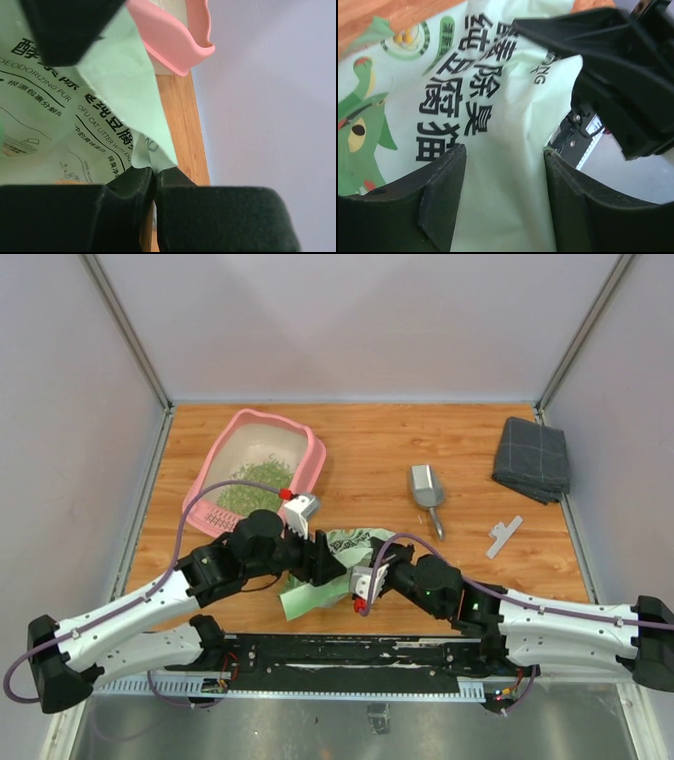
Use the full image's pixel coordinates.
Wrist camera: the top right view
From where the picture was taken, the bag at 488,69 is about 15.1 centimetres away.
The camera sees the point at 569,99 at a depth of 13.7 centimetres.
The depth at the point at 480,186 is 13.6 centimetres.
By my estimate, the point at 627,27 is 15.5 centimetres from the camera.
The camera sees the point at 423,238 at a depth of 7.1 centimetres.
The image puts the point at 545,171 at a depth of 12.4 centimetres.
The actual distance between the bag at 488,69 and the point at 627,27 is close to 9.8 centimetres.
Looking at the point at 660,49 and the point at 570,247, the camera sits closer to the point at 570,247.
